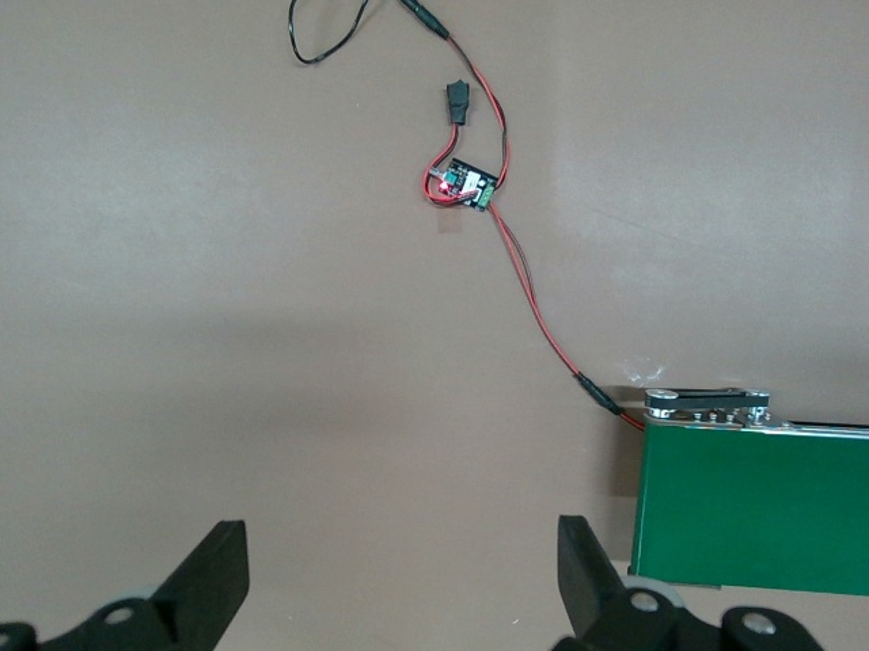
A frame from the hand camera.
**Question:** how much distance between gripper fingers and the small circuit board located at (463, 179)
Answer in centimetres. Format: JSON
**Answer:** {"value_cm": 39.6}

